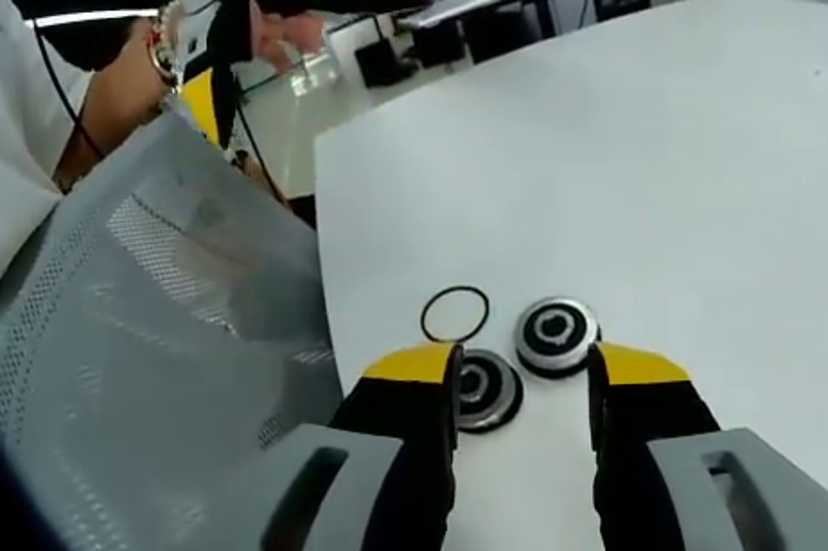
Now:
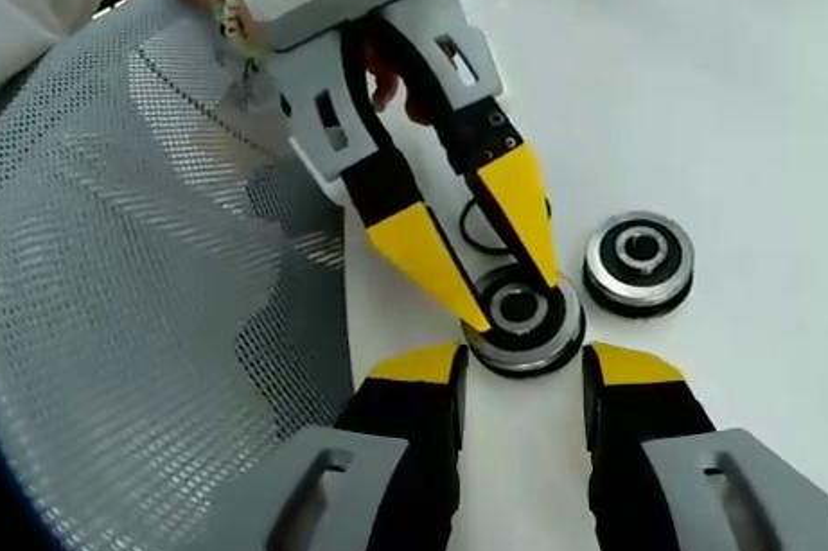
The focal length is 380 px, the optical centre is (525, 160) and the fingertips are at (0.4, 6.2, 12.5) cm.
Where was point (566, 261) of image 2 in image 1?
[500, 342]
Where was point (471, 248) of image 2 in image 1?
[431, 340]
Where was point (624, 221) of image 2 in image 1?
[540, 306]
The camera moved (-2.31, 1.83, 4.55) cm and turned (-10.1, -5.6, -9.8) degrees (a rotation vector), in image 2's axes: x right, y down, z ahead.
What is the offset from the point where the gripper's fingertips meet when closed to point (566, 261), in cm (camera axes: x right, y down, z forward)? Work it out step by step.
In image 1: (500, 342)
Lens distortion: too large to triangulate
Estimated depth: about 15.6 cm
Right of the camera: about 1.7 cm
Down from the camera: about 4.3 cm
From the fingertips = (right, down, depth) - fingertips = (1.7, 4.3, 15.6) - (0.4, 6.2, 12.5) = (1.3, -1.9, 3.1) cm
Between the fingers? no
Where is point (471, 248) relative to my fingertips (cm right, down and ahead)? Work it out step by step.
In image 1: (431, 340)
Lens distortion: too large to triangulate
Estimated depth: about 16.8 cm
Right of the camera: about -2.5 cm
Down from the camera: about 4.0 cm
From the fingertips = (right, down, depth) - fingertips = (-2.5, 4.0, 16.8) - (0.4, 6.2, 12.5) = (-2.9, -2.2, 4.3) cm
Between the fingers? no
